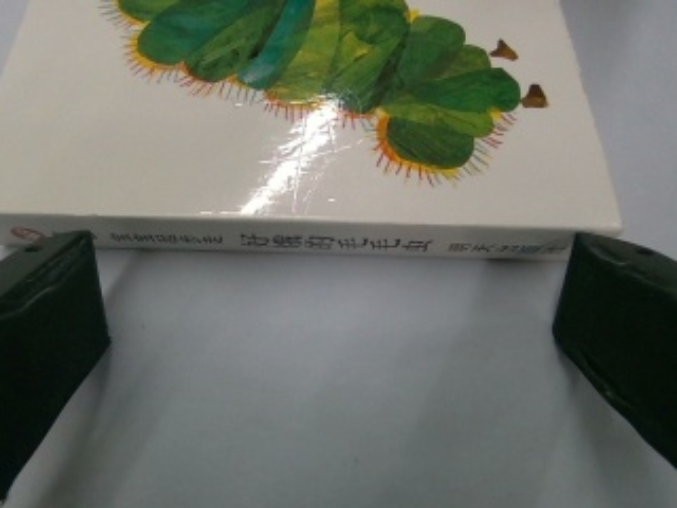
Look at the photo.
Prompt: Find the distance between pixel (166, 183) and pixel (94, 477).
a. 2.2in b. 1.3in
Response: a

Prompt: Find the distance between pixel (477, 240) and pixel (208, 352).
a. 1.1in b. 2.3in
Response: b

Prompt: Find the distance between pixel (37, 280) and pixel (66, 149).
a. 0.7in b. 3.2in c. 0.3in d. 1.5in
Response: d

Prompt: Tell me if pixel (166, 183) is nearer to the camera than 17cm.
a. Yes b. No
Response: a

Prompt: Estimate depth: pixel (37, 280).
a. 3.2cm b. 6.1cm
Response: b

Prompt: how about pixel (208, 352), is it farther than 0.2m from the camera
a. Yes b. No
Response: b

